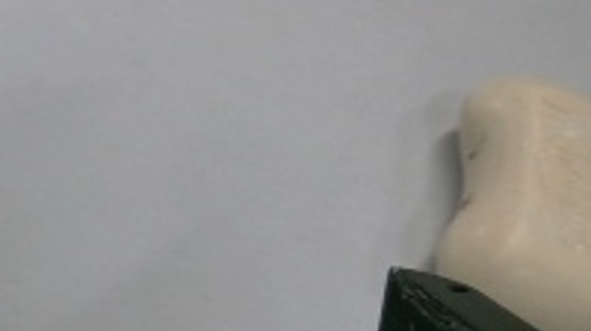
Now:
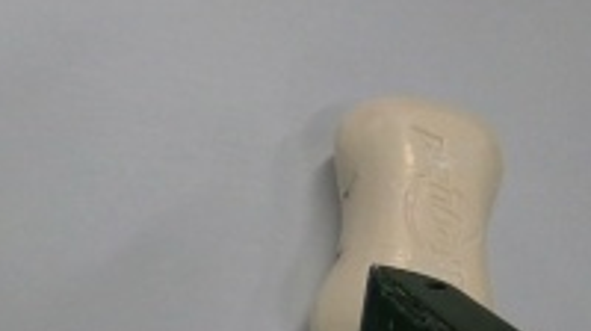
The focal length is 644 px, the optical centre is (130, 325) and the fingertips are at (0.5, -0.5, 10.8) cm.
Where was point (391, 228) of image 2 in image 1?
[521, 177]
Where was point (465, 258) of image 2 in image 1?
[588, 211]
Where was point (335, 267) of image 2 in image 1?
[462, 211]
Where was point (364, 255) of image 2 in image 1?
[493, 201]
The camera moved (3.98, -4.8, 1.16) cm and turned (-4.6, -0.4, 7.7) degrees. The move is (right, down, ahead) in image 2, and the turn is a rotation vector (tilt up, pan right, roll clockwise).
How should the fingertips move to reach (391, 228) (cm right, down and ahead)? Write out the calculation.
Match in image 1: (521, 177)
Lens distortion: small
Corrected for the turn = (521, 177) rotated by (4.6, 0.4, -7.7) degrees = (510, 67)
Parallax in y = 67 − 228 = -161 px
Pixels from centre = 67 − 325 = -258 px
Depth = (focal length × move down − pixels from centre × move ahead) ÷ parallax = (644 × (-4.8) − (-258) × 1.16) ÷ (-161) = (-3091.2 − (-299.28)) ÷ (-161) = -2791.92 ÷ (-161) = 17.3 cm
Right of the camera = (x − centre x) × depth ÷ focal length = (391 − 130) × 17.3 ÷ 644 = 7.0 cm
Down from the camera = (y − centre y) × depth ÷ focal length = (228 − 325) × 17.3 ÷ 644 = -2.6 cm
From the fingertips = (right, down, depth) − fingertips = (7.0, -2.6, 17.3) − (0.5, -0.5, 10.8) = (6.5, -2.1, 6.5) cm
Between the fingers? no
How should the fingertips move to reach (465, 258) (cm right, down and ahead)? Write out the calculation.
Match in image 1: (588, 211)
Lens distortion: small
Corrected for the turn = (588, 211) rotated by (4.6, 0.4, -7.7) degrees = (581, 93)
Parallax in y = 93 − 258 = -165 px
Pixels from centre = 93 − 325 = -232 px
Depth = (focal length × move down − pixels from centre × move ahead) ÷ parallax = (644 × (-4.8) − (-232) × 1.16) ÷ (-165) = (-3091.2 − (-269.12)) ÷ (-165) = -2822.08 ÷ (-165) = 17.1 cm
Right of the camera = (x − centre x) × depth ÷ focal length = (465 − 130) × 17.1 ÷ 644 = 8.9 cm
Down from the camera = (y − centre y) × depth ÷ focal length = (258 − 325) × 17.1 ÷ 644 = -1.8 cm
From the fingertips = (right, down, depth) − fingertips = (8.9, -1.8, 17.1) − (0.5, -0.5, 10.8) = (8.4, -1.3, 6.3) cm
Between the fingers? no
